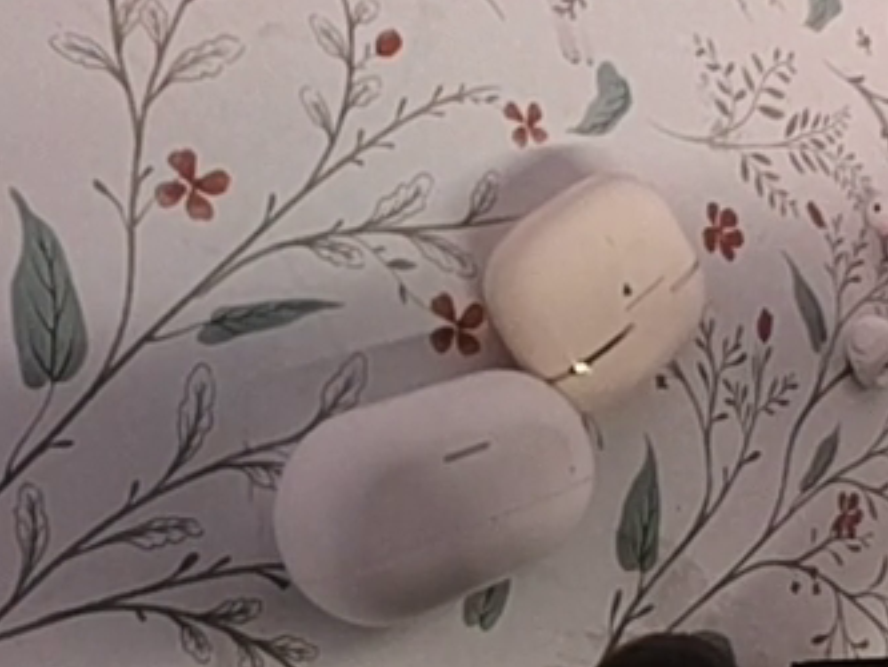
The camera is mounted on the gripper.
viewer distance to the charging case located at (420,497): 6.2 in
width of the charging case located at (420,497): 1.5 in
